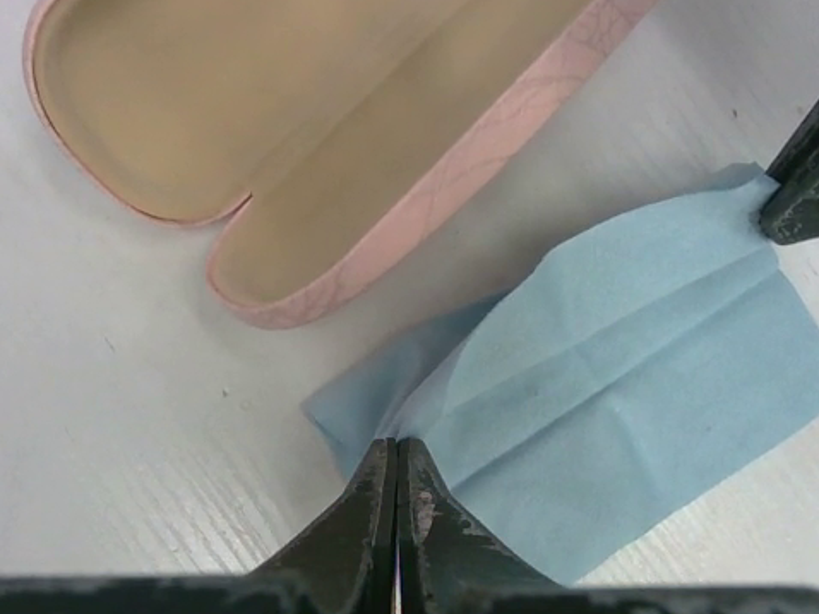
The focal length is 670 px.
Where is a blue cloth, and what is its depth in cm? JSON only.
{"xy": [581, 402], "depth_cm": 17.8}
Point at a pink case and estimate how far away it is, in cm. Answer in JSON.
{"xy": [574, 55], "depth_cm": 13.7}
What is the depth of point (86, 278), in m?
0.173
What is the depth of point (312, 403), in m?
0.174
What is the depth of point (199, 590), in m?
0.034
